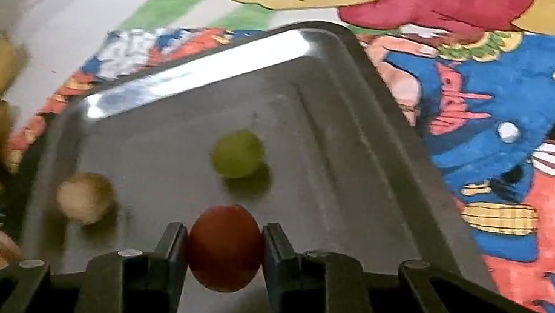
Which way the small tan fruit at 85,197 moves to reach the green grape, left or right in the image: right.
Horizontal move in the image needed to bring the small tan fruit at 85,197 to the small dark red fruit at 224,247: right.
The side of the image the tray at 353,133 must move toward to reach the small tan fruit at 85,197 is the left.
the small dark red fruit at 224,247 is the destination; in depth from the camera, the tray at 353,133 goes closer
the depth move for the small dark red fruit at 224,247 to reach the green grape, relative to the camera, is farther
